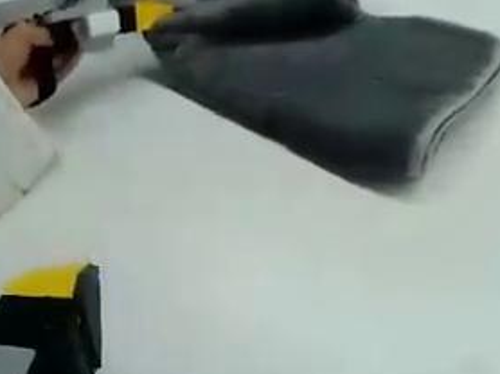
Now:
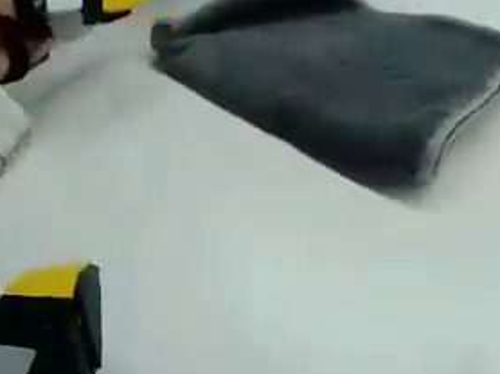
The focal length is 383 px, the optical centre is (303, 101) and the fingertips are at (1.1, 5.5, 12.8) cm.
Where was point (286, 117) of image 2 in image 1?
[275, 117]
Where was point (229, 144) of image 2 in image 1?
[223, 148]
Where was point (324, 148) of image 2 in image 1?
[312, 145]
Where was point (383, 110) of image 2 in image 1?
[373, 110]
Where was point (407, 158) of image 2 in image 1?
[396, 154]
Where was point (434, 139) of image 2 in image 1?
[422, 135]
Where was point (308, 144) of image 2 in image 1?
[295, 142]
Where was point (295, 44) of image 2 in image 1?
[288, 47]
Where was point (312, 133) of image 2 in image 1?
[299, 130]
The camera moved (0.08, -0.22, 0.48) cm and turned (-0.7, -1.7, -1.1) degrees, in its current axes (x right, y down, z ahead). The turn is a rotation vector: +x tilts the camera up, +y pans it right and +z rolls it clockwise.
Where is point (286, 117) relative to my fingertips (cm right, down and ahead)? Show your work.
In image 1: (275, 117)
Lens distortion: small
With the camera's turn undone = (275, 117) rotated by (0.7, 1.7, 1.1) degrees = (286, 112)
Disparity in y = 112 − 117 = -5 px, too small to triangulate
Estimated depth ≈ 25.9 cm
Right of the camera = (x − centre x) × depth / focal length = (286 − 303) × 25.9 / 383 = -1.1 cm
Down from the camera = (y − centre y) × depth / focal length = (117 − 101) × 25.9 / 383 = 1.1 cm
Offset = (right, down, depth) − fingertips = (-1.1, 1.1, 25.9) − (1.1, 5.5, 12.8) = (-2.2, -4.4, 13.1) cm
Between the fingers? no
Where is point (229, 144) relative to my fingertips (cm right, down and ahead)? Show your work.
In image 1: (223, 148)
Lens distortion: small
With the camera's turn undone = (223, 148) rotated by (0.7, 1.7, 1.1) degrees = (234, 142)
Disparity in x = 234 − 229 = 5 px, too small to triangulate
Estimated depth ≈ 27.0 cm
Right of the camera = (x − centre x) × depth / focal length = (229 − 303) × 27.0 / 383 = -5.2 cm
Down from the camera = (y − centre y) × depth / focal length = (144 − 101) × 27.0 / 383 = 3.0 cm
Offset = (right, down, depth) − fingertips = (-5.2, 3.0, 27.0) − (1.1, 5.5, 12.8) = (-6.3, -2.5, 14.2) cm
Between the fingers? no
